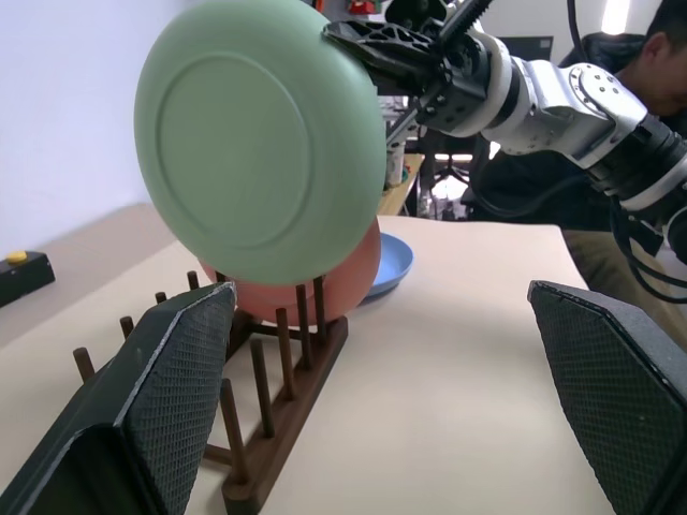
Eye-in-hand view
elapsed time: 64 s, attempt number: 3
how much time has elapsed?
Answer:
64 seconds
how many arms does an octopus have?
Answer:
an octopus has eight arms.
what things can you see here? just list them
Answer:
robot arm, green plate, pink dish, blue dish, wooden rack, gripper fingers, table, person
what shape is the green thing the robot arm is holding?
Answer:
it's round, like a plate.
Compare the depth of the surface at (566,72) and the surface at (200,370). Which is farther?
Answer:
surface at (566,72)
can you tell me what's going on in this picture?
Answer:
a robot arm is holding a green plate over a dark wooden dish rack on a pale table, with a pink dish and a blue dish behind it and a person in the background.
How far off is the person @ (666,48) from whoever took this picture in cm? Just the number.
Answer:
85.8
